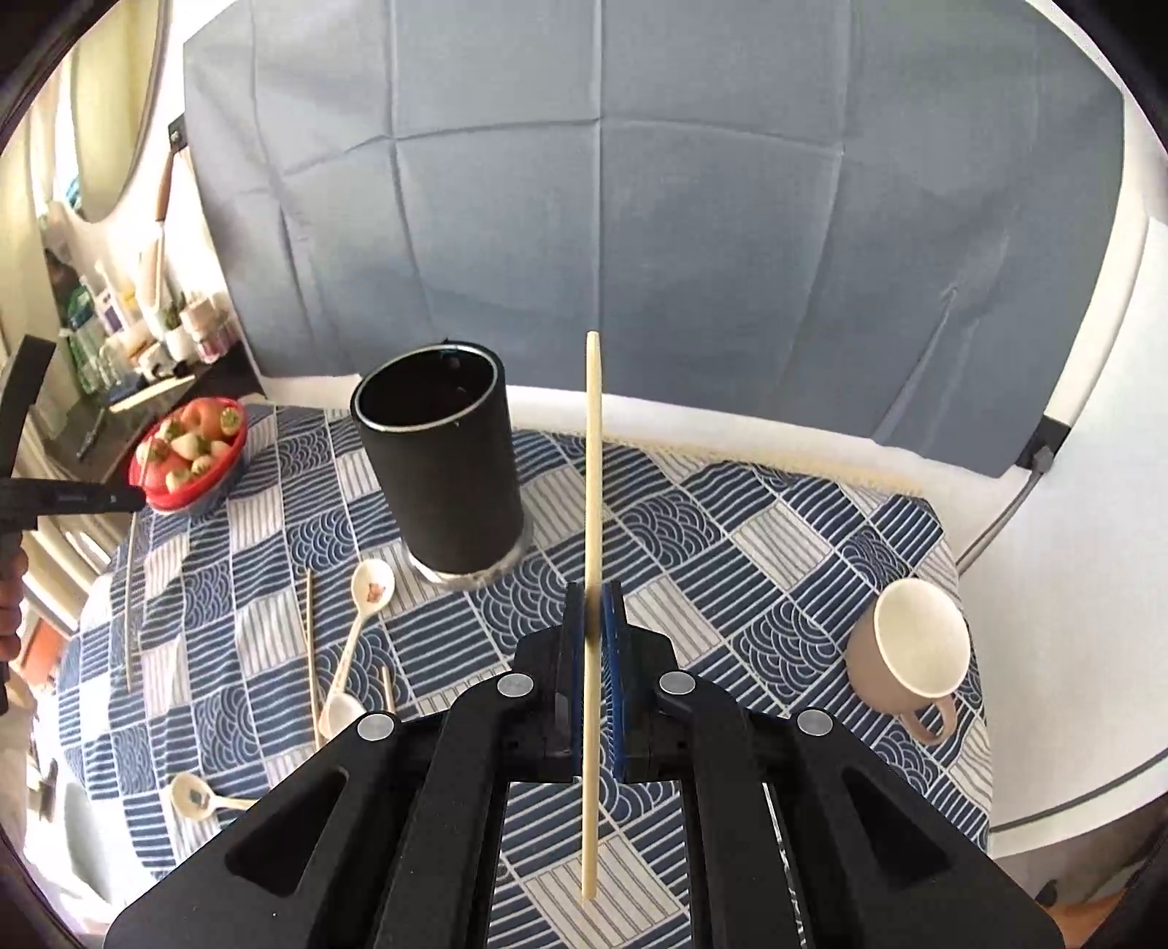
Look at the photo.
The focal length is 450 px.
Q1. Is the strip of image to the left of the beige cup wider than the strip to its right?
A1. yes

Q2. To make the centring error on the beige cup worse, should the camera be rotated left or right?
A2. left

